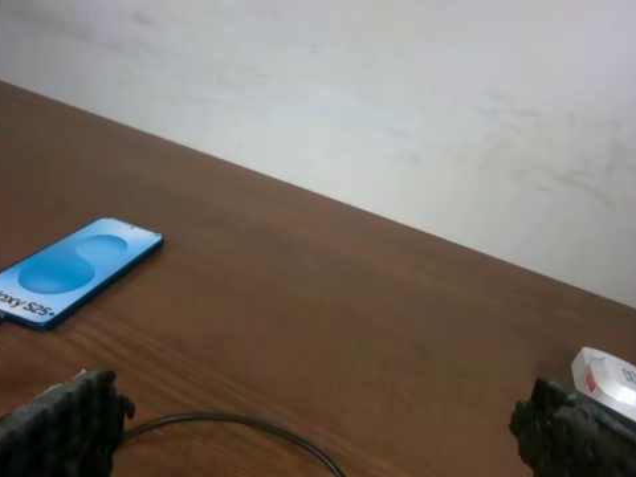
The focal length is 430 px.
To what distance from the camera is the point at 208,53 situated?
25.23 inches

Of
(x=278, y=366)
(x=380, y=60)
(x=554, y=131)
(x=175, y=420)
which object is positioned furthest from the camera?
(x=380, y=60)

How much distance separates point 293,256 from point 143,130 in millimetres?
417

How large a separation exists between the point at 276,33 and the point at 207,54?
0.12m

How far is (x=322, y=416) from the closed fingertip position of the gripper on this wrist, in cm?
23.0

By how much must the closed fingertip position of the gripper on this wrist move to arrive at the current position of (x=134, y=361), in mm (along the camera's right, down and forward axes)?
(-134, 54, 218)

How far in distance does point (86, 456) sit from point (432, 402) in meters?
0.30

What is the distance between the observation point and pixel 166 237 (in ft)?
1.53

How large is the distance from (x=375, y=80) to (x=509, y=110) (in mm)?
175

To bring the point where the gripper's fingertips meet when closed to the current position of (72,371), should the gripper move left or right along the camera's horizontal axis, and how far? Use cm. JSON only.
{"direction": "left", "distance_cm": 16.9}

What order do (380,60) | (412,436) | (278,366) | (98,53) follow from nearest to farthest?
1. (412,436)
2. (278,366)
3. (380,60)
4. (98,53)

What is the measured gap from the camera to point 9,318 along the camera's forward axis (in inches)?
12.51

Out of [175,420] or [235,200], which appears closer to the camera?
[175,420]

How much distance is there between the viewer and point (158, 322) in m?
0.35

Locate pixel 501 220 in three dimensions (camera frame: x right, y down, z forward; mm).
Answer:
(252, -25, 585)

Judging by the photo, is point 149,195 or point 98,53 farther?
point 98,53

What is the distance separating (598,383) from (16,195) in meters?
0.59

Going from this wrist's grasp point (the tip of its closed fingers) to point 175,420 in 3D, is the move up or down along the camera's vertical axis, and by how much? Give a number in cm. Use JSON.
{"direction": "down", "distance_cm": 8.3}

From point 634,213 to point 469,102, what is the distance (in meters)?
0.25

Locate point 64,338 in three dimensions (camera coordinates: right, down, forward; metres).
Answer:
(-0.186, 0.073, 0.317)

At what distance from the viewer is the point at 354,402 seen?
1.064 ft

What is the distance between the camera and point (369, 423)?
31.0 centimetres

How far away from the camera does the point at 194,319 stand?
363mm

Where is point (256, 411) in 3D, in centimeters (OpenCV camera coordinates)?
(-4.3, 12.0, 29.9)

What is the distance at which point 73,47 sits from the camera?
719 mm

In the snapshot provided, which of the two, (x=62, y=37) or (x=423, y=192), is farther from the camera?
(x=62, y=37)

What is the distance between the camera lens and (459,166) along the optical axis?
1.895ft
